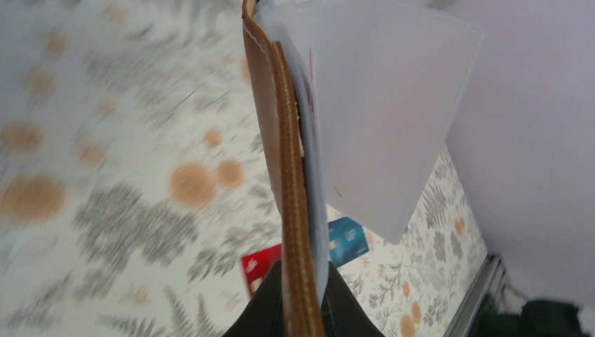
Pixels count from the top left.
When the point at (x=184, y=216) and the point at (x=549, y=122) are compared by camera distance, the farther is the point at (x=549, y=122).
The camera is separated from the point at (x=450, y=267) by 59.3 cm.
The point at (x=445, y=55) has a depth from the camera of 13.8 cm.
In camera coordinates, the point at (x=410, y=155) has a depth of 13.4 cm.
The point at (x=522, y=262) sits 81.4 cm from the camera.
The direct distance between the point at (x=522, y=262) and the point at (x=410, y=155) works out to 91.7 cm.
